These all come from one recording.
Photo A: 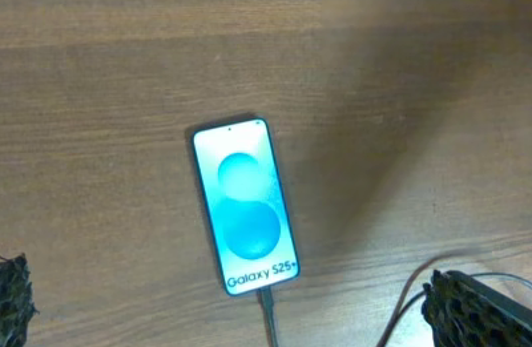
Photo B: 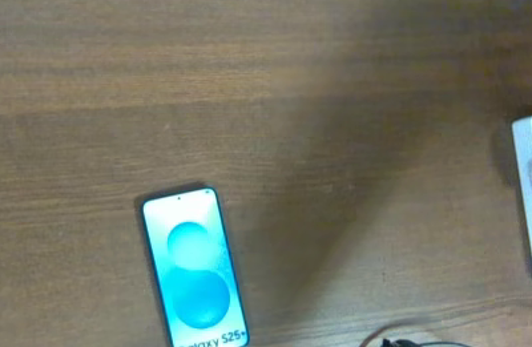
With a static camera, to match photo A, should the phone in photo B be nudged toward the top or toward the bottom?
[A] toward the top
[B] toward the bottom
[A] toward the top
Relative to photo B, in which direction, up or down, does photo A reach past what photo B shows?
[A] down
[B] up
[A] down
